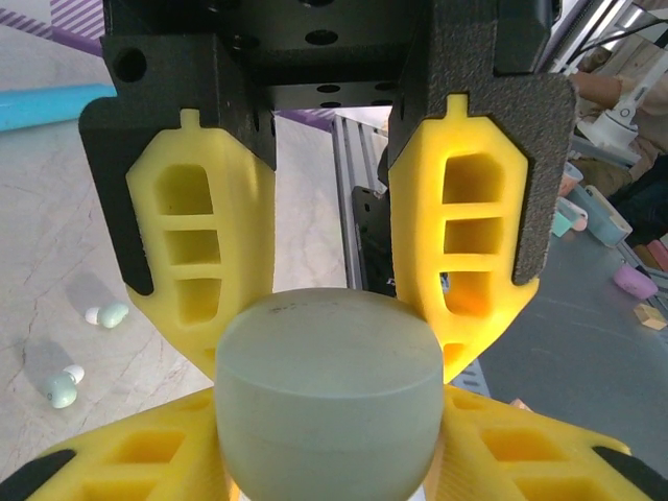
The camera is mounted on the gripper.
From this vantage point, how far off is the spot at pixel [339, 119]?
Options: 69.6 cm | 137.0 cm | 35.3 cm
69.6 cm
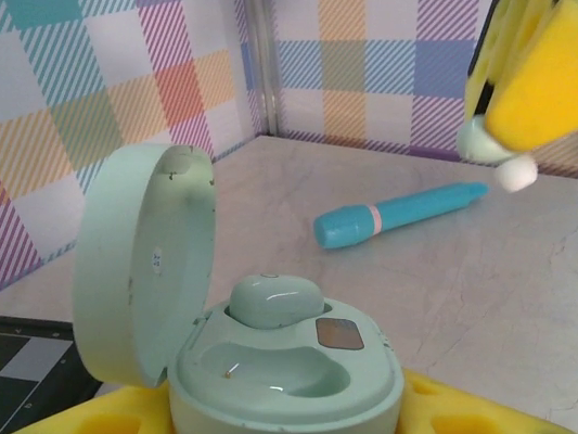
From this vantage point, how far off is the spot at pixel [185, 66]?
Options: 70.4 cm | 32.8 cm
70.4 cm
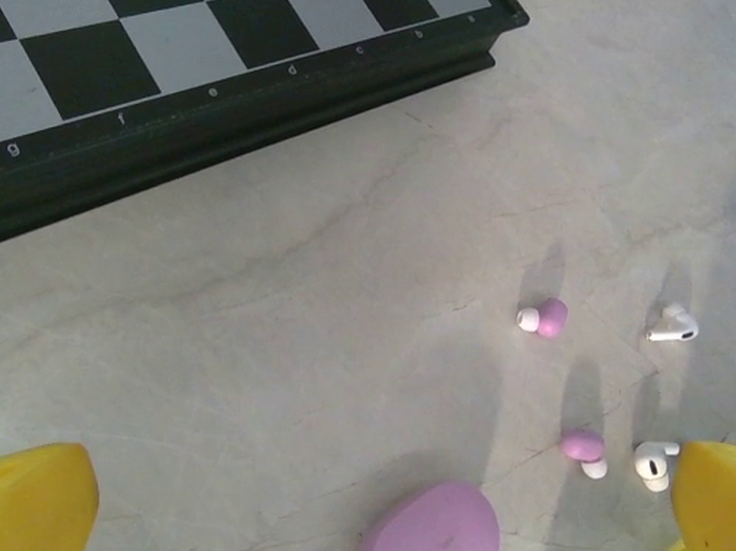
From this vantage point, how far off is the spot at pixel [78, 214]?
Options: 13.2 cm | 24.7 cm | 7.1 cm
24.7 cm
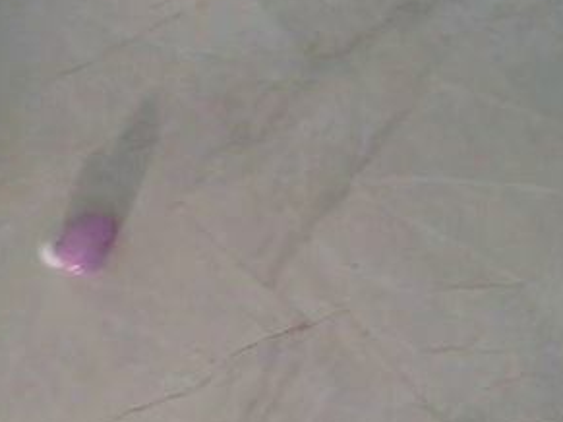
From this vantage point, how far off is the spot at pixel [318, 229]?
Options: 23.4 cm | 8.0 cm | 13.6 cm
23.4 cm
